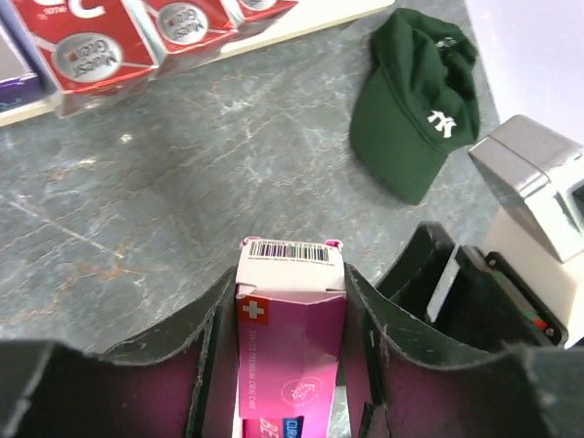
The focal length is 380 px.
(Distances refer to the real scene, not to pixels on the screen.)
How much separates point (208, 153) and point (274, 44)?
0.144 m

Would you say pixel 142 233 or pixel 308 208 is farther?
pixel 308 208

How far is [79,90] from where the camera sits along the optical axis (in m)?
0.205

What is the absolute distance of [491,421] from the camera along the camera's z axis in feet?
0.116

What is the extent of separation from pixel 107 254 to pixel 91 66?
0.145 meters

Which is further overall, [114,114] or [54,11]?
[114,114]

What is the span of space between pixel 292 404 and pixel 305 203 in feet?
0.899

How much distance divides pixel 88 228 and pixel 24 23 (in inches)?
5.71

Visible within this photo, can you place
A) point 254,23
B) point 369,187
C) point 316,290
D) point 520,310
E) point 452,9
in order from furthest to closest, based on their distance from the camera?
point 452,9
point 369,187
point 254,23
point 520,310
point 316,290

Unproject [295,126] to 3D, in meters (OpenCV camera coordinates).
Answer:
(0.004, -0.097, 0.406)

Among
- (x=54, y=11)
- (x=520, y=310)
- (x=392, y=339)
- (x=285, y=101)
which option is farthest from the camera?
(x=285, y=101)

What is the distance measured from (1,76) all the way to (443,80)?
1.426 feet

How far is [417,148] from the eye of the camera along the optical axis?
0.447 m

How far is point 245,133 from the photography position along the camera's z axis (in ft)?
1.224

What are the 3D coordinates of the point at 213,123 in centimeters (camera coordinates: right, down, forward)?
(-7.2, -8.8, 35.7)

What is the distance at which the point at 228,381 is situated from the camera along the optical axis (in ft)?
0.331

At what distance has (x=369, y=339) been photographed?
0.083 metres

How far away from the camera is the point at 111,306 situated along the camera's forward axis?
294 millimetres

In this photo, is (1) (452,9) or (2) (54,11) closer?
(2) (54,11)

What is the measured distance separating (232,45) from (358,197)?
0.718 feet

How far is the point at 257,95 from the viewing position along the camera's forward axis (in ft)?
1.264

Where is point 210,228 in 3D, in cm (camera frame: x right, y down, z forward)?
(-7.3, 0.8, 34.4)

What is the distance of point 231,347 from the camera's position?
0.107m
